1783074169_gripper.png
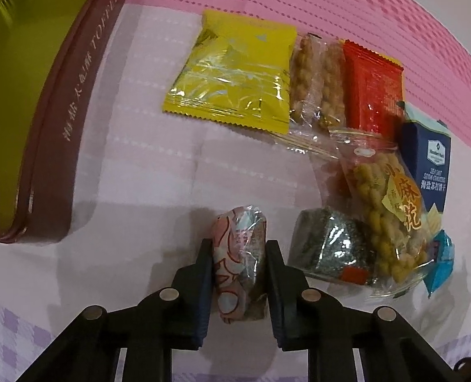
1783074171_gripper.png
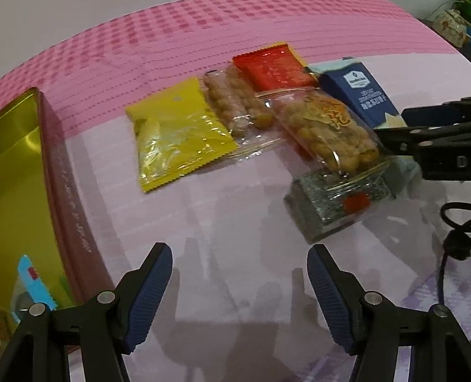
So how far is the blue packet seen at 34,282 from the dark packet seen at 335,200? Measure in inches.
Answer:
7.7 in
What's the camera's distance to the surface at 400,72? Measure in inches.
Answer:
10.0 in
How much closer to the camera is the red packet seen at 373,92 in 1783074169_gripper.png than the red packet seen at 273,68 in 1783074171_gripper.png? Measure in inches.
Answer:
2.0 in
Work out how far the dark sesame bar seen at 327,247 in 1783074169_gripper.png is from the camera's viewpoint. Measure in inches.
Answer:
4.7 in
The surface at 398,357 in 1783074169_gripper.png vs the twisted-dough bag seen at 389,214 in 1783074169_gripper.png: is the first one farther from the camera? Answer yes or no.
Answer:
no
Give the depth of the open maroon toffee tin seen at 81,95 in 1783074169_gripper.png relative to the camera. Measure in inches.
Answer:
4.7 in
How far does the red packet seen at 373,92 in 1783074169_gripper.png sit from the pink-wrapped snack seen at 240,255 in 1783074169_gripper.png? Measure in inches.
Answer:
5.5 in
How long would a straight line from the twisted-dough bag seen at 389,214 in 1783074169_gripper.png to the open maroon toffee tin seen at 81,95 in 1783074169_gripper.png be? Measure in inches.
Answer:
7.1 in
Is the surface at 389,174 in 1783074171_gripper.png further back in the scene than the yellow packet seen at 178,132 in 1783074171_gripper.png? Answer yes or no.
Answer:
no
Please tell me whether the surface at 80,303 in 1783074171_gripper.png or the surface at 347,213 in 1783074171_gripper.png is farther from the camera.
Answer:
the surface at 347,213 in 1783074171_gripper.png
